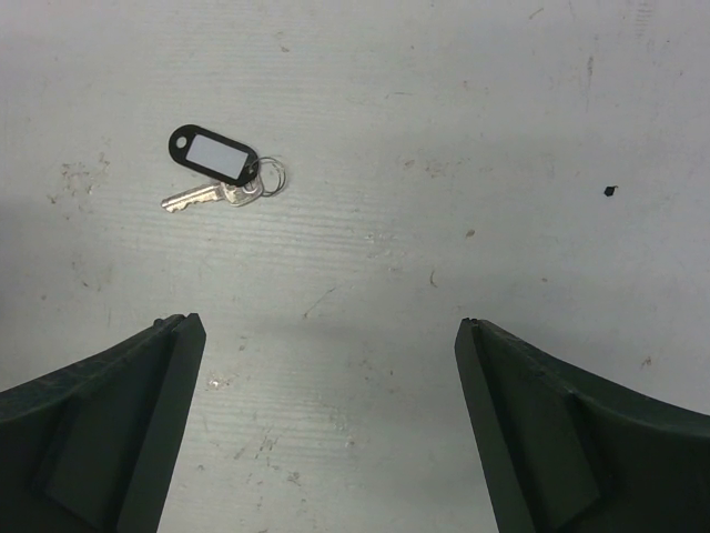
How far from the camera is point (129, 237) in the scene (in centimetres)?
24.4

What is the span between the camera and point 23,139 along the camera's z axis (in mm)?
245

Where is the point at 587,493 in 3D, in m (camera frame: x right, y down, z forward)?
(0.036, 0.036, 0.076)

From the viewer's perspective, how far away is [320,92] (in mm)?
243

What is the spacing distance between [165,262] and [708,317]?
0.887 feet

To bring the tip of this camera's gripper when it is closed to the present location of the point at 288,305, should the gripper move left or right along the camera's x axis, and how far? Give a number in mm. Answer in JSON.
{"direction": "left", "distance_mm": 25}

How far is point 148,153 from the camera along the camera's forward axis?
0.244 m

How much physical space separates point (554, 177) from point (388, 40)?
0.351ft

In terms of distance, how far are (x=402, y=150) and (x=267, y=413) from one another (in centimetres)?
14.8

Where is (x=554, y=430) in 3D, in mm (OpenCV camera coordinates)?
(36, 29, 87)

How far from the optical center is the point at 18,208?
9.64 inches

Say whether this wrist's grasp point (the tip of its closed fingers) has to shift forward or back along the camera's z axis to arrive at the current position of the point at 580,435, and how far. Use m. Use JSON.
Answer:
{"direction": "back", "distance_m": 0.071}

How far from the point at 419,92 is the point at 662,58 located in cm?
12.0

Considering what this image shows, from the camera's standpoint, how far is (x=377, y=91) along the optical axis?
0.242 metres

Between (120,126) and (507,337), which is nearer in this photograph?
(507,337)

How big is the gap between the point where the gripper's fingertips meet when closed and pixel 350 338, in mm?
94

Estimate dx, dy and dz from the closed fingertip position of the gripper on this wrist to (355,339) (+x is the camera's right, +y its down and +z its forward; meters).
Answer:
(0.009, 0.018, 0.092)

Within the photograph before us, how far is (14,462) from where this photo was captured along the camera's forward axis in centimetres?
6.2

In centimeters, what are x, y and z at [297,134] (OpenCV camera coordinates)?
(-2.9, -6.6, 24.3)

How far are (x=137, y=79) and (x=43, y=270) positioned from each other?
4.37 inches

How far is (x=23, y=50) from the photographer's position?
24.6cm

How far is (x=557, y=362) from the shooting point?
4.06 inches

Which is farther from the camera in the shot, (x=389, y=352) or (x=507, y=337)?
(x=389, y=352)

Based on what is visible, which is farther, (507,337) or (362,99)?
(362,99)

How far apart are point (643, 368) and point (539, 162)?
4.44 inches
